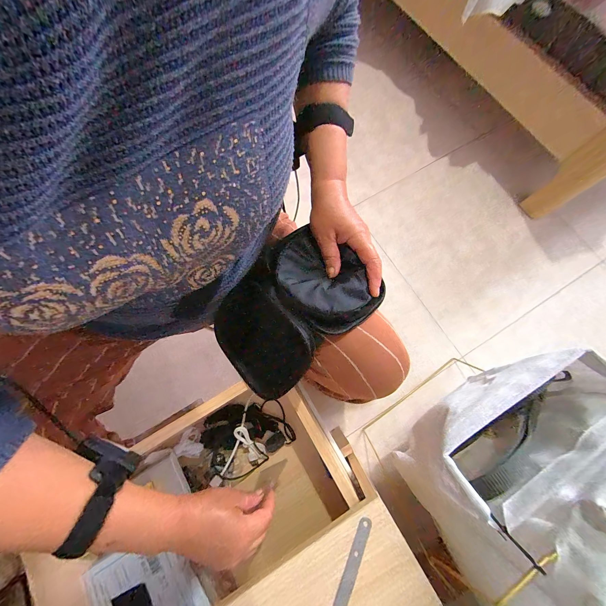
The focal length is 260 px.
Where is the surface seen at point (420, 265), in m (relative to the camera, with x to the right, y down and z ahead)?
(0.473, -0.152, 1.042)

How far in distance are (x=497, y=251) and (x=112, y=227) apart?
3.996ft

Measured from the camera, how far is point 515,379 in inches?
14.08

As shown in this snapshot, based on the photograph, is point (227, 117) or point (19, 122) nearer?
point (19, 122)

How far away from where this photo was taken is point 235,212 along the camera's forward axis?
0.21 metres

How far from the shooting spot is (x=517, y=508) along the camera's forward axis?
0.983 ft

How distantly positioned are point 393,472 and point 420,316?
47.2 cm

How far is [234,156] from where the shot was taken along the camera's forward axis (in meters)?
0.19

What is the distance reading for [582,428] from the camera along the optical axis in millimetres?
338

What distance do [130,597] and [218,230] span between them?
536 millimetres

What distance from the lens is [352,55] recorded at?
1.017 ft

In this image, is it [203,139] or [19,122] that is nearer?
[19,122]

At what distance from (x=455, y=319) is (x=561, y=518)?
2.488ft

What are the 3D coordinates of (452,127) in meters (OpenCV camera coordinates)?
(0.550, -0.649, 0.954)

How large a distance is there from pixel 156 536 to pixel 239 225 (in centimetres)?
33.0

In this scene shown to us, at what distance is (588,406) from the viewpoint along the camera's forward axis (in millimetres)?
356

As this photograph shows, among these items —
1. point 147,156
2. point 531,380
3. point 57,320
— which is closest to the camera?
point 147,156

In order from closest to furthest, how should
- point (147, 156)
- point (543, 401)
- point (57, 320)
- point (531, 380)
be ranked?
point (147, 156), point (57, 320), point (531, 380), point (543, 401)

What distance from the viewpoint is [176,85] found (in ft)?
0.48

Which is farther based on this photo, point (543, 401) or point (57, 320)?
point (543, 401)

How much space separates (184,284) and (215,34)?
19.6 cm

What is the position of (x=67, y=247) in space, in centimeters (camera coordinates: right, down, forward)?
(-14.6, -3.4, 16.1)

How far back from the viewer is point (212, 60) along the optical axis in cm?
15.1
